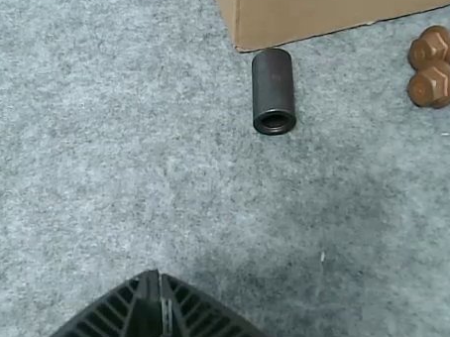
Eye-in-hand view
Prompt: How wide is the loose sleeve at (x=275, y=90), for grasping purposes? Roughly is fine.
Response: 2 cm

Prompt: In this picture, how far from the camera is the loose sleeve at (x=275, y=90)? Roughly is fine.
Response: 19 cm

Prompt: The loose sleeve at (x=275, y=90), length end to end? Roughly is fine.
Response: 4 cm

